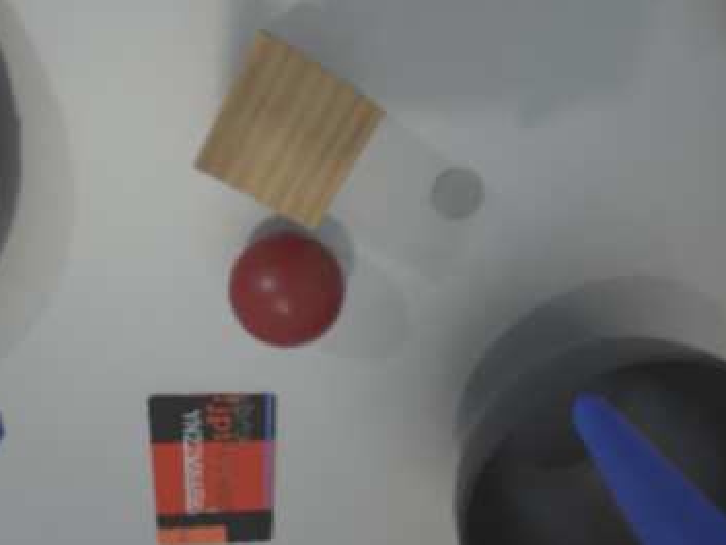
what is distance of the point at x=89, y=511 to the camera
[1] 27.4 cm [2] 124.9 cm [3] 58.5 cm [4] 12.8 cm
[1] 27.4 cm

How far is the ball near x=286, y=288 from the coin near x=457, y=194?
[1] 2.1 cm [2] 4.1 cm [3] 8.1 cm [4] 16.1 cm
[3] 8.1 cm

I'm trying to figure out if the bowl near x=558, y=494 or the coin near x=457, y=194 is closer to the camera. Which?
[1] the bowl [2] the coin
[2] the coin

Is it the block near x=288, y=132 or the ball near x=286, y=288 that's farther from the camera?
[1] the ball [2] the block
[1] the ball

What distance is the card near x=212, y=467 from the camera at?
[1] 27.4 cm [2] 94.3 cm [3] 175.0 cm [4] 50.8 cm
[1] 27.4 cm

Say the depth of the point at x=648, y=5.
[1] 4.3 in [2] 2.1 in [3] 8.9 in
[3] 8.9 in

